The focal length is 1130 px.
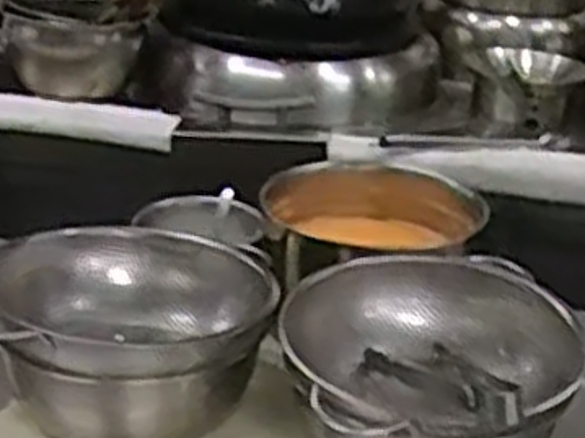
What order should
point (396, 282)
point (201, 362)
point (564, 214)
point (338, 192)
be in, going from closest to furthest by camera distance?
point (201, 362) < point (396, 282) < point (338, 192) < point (564, 214)

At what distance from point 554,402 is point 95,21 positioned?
1.27 metres

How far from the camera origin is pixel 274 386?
2.912 ft

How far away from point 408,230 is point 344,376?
285 millimetres

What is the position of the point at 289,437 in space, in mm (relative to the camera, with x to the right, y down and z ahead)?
(-3, 168, 864)

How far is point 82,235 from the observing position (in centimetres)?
91.6

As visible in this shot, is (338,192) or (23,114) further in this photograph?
(23,114)

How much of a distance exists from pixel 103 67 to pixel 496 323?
122.1 cm

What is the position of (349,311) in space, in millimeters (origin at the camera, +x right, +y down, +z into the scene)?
(45, 73, 883)

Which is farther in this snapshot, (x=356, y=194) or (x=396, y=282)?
(x=356, y=194)

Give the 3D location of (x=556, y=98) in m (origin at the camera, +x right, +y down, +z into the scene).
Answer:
(0.471, -0.215, 2.000)

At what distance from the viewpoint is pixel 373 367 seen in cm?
87.1

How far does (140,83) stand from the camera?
6.636 ft

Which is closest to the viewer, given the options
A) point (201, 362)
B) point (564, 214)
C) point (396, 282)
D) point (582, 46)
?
point (201, 362)

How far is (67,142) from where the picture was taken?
1.77 meters

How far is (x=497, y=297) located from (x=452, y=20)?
1517 mm

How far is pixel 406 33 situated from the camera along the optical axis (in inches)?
81.63

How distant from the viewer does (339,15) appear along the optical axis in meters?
2.23

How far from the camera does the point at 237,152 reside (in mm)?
1799

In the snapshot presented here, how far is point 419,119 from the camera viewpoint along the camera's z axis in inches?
85.28

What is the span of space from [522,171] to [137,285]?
89.8cm

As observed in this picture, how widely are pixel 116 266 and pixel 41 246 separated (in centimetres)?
6.6

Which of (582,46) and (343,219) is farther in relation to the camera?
(582,46)
